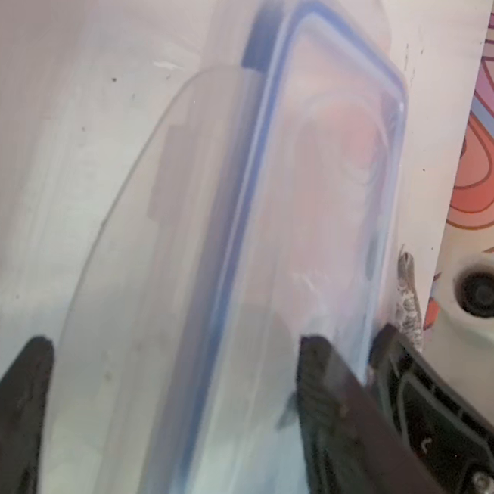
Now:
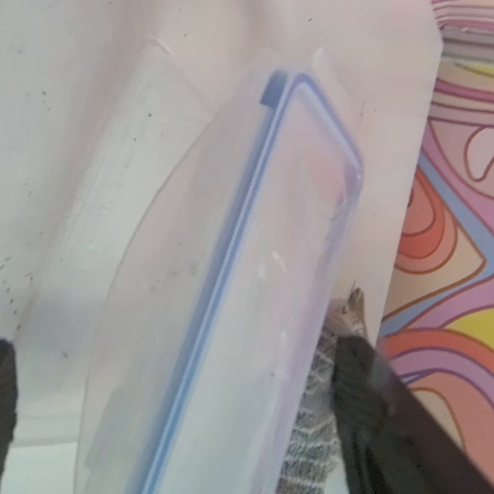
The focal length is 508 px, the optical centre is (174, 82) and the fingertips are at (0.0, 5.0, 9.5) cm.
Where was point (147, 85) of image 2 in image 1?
[105, 41]
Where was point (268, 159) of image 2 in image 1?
[268, 129]
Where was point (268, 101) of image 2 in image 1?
[253, 60]
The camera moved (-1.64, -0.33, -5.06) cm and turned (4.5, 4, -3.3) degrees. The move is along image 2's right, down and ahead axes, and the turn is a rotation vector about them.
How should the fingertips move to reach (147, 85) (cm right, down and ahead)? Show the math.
In image 1: (105, 41)
Lens distortion: small
With the camera's turn undone = (105, 41) rotated by (-4.5, -4, 3.3) degrees = (70, 76)
Parallax in x = 70 - 147 = -77 px
Pixels from centre = 70 - 174 = -104 px
Depth = (focal length * move right - pixels from centre * move ahead) / parallax = (508 * (-1.64) - (-104) * (-5.06)) / (-77) = (-833.12 - 526.24) / (-77) = -1359.36 / (-77) = 17.7 cm
Right of the camera = (x - centre x) * depth / focal length = (147 - 174) * 17.7 / 508 = -0.9 cm
Down from the camera = (y - centre y) * depth / focal length = (85 - 82) * 17.7 / 508 = 0.1 cm
From the fingertips = (right, down, depth) - fingertips = (-0.9, 0.1, 17.7) - (0.0, 5.0, 9.5) = (-0.9, -4.9, 8.2) cm
If I closed now, would that point be between the fingertips? no
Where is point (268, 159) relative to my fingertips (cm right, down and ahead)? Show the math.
In image 1: (268, 129)
Lens distortion: small
With the camera's turn undone = (268, 129) rotated by (-4.5, -4, 3.3) degrees = (229, 173)
Parallax in x = 229 - 268 = -39 px
Pixels from centre = 229 - 174 = 55 px
Depth = (focal length * move right - pixels from centre * move ahead) / parallax = (508 * (-1.64) - 55 * (-5.06)) / (-39) = (-833.12 - (-278.3)) / (-39) = -554.82 / (-39) = 14.2 cm
Right of the camera ≈ 2.6 cm
Down from the camera ≈ 2.0 cm
From the fingertips = (right, down, depth) - fingertips = (2.6, 2.0, 14.2) - (0.0, 5.0, 9.5) = (2.6, -3.0, 4.7) cm
If I closed now, would that point be between the fingertips? no
